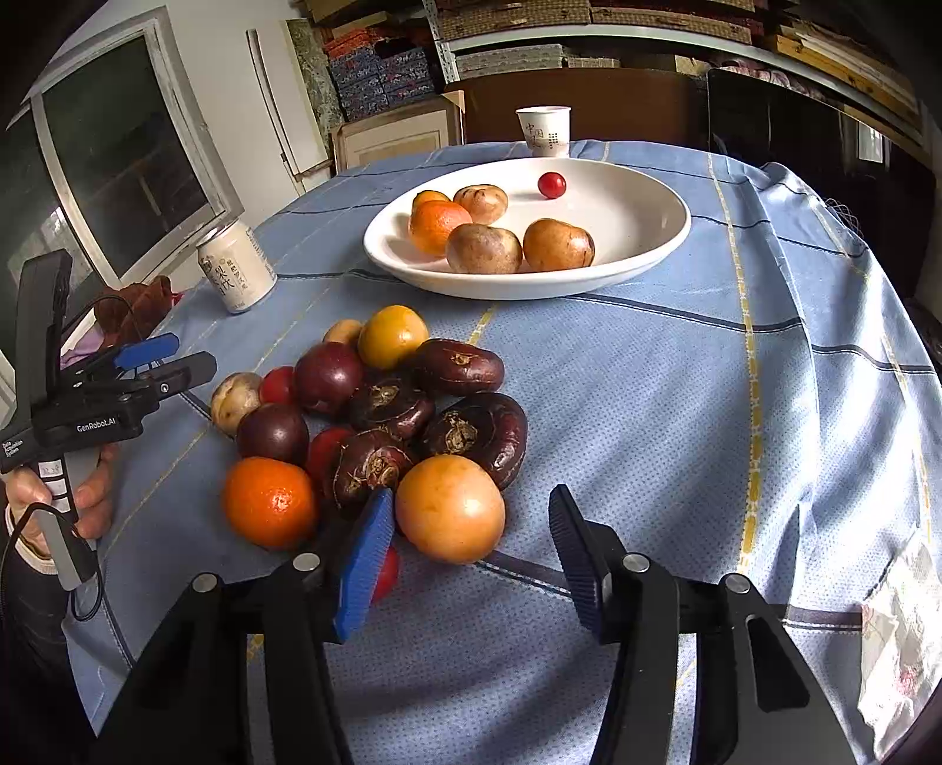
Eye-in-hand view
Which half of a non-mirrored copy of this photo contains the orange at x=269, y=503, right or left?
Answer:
left
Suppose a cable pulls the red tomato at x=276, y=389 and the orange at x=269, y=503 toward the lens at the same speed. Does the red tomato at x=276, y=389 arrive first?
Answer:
no
